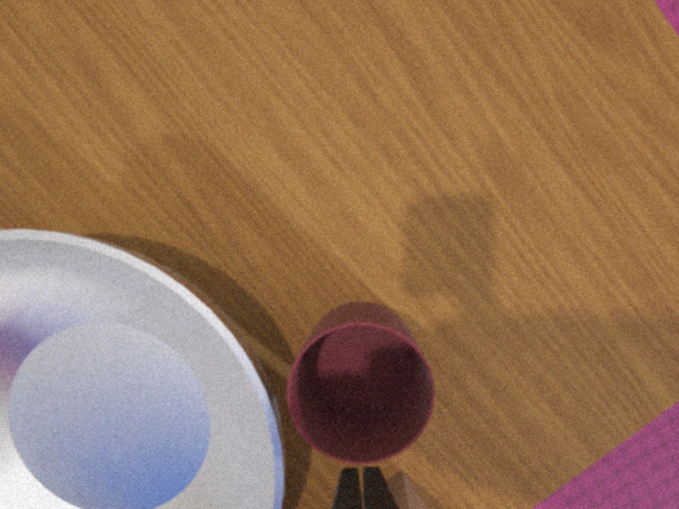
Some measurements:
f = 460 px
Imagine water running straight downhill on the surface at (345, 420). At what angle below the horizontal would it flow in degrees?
around 89°
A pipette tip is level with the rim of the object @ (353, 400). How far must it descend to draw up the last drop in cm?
around 5 cm
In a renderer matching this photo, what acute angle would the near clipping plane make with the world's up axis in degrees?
around 86°
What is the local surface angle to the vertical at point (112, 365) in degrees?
around 90°
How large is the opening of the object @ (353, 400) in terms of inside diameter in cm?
around 5 cm
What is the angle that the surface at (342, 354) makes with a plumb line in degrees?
around 90°
